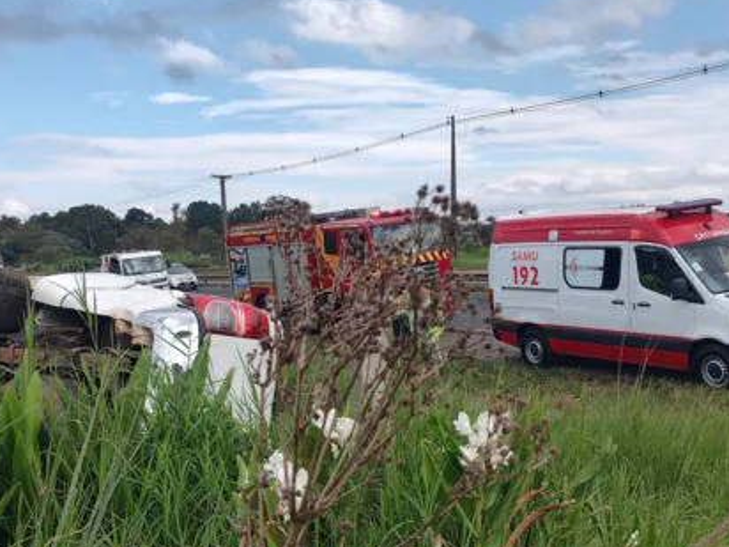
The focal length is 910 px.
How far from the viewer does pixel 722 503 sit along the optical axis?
4.30 metres

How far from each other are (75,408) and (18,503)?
601 millimetres

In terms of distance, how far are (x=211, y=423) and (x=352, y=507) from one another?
2.37 ft

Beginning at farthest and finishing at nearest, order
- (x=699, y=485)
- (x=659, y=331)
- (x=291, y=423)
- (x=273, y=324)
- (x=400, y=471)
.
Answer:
(x=659, y=331)
(x=699, y=485)
(x=400, y=471)
(x=291, y=423)
(x=273, y=324)

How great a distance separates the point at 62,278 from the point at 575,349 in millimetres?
8799

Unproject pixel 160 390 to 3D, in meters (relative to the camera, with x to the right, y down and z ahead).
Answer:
(-0.80, 0.46, 3.52)

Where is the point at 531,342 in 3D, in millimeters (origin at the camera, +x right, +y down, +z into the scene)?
(2533, 1047, 13767)

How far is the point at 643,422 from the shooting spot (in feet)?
18.0

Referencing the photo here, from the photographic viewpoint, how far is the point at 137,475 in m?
3.13

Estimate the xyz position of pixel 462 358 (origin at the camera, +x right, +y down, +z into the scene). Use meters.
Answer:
(0.25, 0.22, 2.36)

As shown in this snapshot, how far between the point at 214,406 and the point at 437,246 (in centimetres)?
155

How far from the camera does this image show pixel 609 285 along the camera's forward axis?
1255 centimetres

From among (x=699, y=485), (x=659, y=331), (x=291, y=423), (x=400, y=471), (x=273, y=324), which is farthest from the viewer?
(x=659, y=331)

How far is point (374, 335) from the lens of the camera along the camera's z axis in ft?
6.76

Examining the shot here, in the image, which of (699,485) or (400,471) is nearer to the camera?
(400,471)

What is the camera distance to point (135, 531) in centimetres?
279

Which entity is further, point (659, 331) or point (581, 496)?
point (659, 331)

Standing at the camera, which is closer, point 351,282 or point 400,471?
point 351,282

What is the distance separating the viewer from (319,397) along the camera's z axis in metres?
2.14

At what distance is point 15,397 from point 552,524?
6.22 ft

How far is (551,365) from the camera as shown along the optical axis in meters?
13.5

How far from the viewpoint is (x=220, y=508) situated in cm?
297

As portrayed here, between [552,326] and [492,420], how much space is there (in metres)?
11.0
